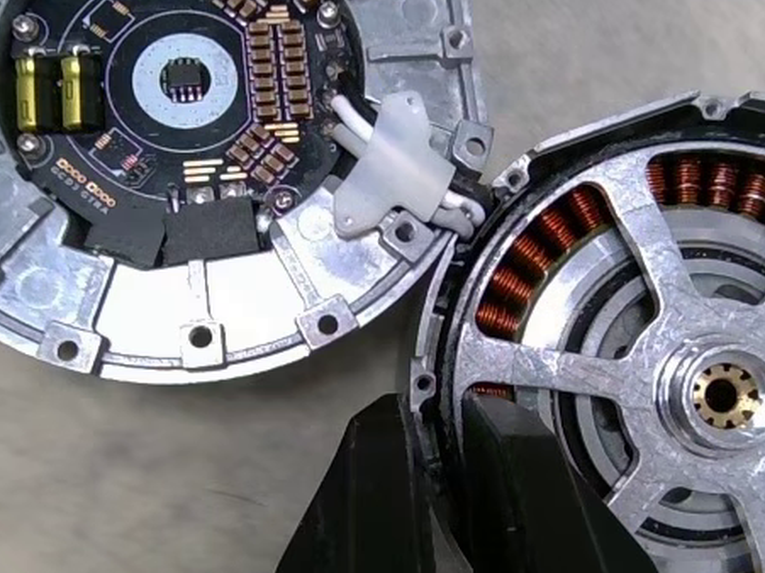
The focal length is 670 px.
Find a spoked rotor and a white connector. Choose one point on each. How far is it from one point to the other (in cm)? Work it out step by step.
Spoked rotor: pixel (720, 394), depth ≈ 10.0 cm
White connector: pixel (399, 166), depth ≈ 9.8 cm
Gap across the image ≈ 5.9 cm
Depth gap = 10.0 - 9.8 = 0.2 cm
Total distance = √(gap across the image² + depth gap²) = √(5.9² + 0.2²) = 5.9 cm
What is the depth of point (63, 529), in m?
0.105
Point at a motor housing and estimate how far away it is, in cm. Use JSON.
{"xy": [672, 394], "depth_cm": 9.8}
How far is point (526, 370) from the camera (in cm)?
10.1
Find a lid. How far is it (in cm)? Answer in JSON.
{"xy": [161, 143], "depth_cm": 10.3}
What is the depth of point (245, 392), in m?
0.113
